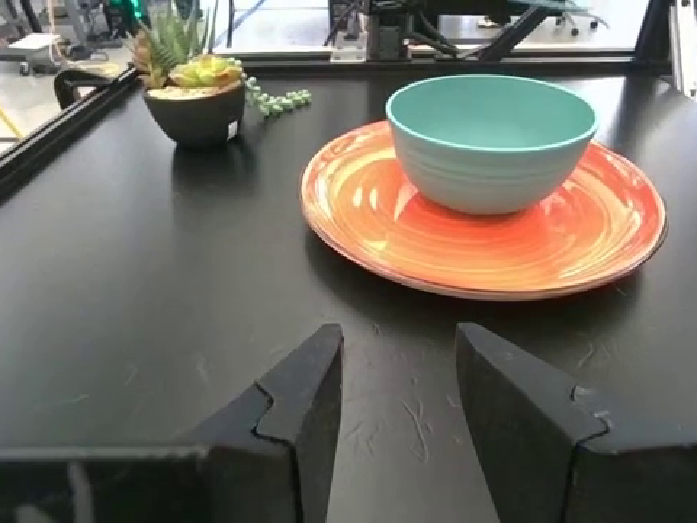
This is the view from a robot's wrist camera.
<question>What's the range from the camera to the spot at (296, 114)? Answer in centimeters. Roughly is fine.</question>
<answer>56 centimeters.</answer>
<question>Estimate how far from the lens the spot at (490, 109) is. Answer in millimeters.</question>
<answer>398 millimeters.</answer>
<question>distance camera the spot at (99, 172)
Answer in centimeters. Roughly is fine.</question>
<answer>46 centimeters.</answer>
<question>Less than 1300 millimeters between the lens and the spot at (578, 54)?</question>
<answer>Yes.</answer>
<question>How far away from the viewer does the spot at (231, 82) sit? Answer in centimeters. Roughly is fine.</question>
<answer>47 centimeters.</answer>
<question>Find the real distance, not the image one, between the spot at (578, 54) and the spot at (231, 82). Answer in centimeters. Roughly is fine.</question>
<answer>51 centimeters.</answer>
